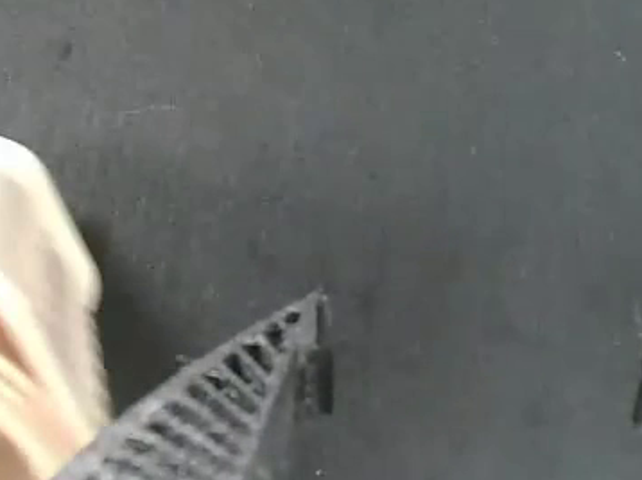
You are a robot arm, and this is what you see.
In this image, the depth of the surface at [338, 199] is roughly twenty-nine centimetres.
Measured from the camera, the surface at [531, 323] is twenty-eight centimetres away.
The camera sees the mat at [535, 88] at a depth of thirty centimetres.
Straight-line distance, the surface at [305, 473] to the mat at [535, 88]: sixteen centimetres.
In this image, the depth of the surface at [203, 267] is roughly twenty-nine centimetres.
